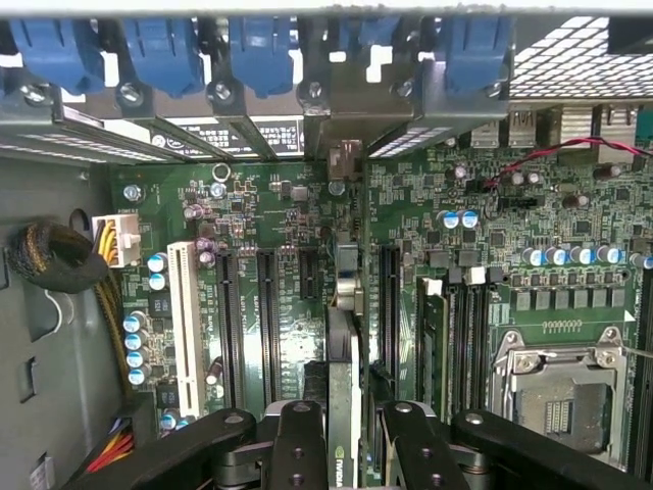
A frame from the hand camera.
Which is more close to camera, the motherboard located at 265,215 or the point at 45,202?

point at 45,202

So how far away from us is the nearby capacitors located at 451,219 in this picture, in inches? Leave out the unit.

7.8

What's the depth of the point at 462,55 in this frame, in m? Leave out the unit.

0.078

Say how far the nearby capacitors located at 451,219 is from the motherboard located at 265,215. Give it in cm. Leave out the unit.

9.2

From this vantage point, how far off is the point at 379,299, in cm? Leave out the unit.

20.7

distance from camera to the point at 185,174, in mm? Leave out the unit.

196

